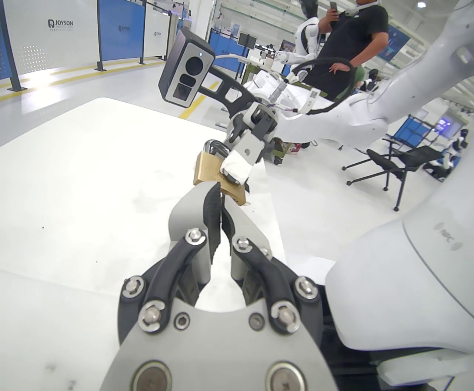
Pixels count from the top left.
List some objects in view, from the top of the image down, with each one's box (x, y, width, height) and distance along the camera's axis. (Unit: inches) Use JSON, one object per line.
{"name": "blue partition panel", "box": [99, 0, 46, 61], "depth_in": 102.1}
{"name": "white humanoid robot", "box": [274, 0, 46, 81], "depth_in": 71.2}
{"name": "white partition panel", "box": [144, 3, 26, 54], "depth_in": 134.3}
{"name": "blue partition panel", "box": [210, 32, 39, 40], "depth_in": 181.7}
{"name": "black monitor", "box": [237, 33, 20, 16], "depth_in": 147.6}
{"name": "blue partition panel", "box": [393, 117, 38, 31], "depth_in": 157.0}

